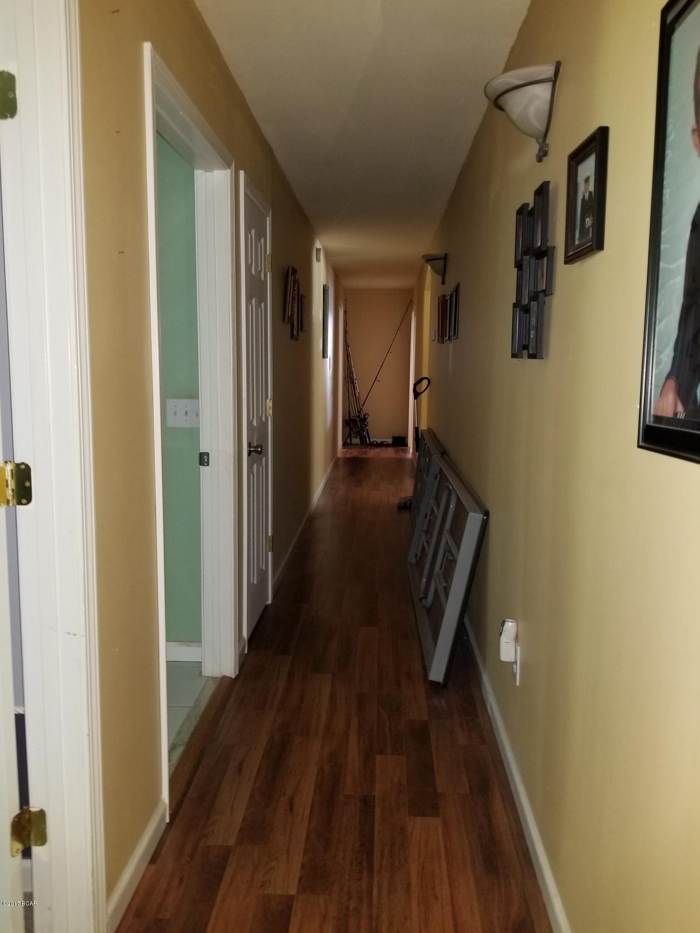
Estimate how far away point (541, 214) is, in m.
1.948
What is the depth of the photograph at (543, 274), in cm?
189.5
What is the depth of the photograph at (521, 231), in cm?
221.9
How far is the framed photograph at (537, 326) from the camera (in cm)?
198.3
